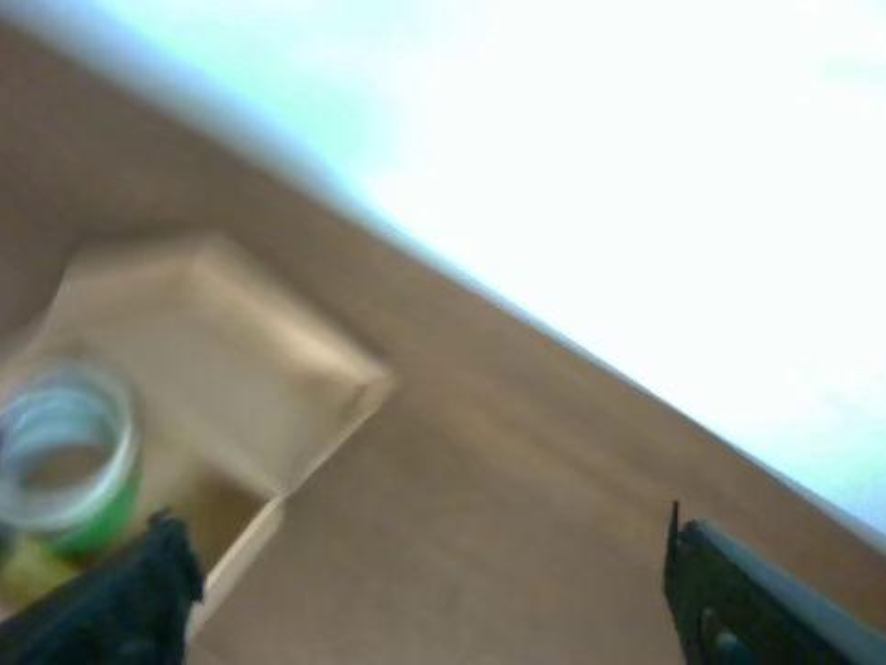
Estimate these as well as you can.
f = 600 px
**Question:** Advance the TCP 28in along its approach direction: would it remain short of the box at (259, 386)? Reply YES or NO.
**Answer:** NO

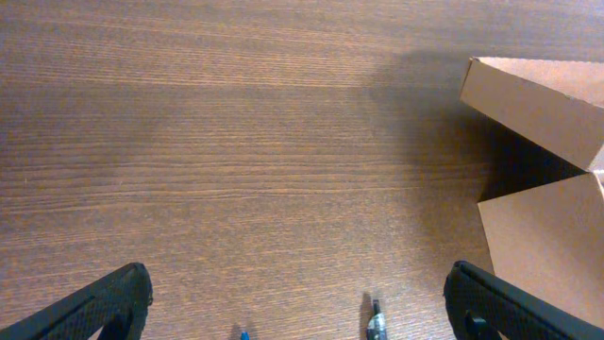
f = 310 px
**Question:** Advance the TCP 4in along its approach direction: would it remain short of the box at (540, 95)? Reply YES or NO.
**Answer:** YES

